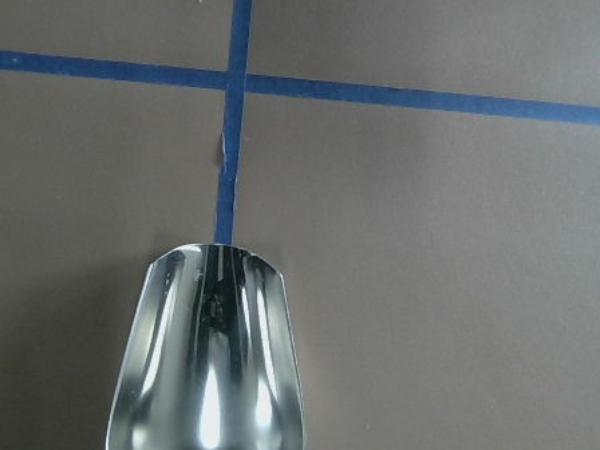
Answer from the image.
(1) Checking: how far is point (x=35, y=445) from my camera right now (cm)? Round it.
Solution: 32
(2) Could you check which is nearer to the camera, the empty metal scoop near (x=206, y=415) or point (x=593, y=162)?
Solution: empty metal scoop near (x=206, y=415)
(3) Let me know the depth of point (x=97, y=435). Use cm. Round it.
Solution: 33
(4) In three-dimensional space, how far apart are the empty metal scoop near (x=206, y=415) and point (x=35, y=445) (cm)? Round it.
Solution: 10
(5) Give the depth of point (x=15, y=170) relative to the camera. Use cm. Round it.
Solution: 32
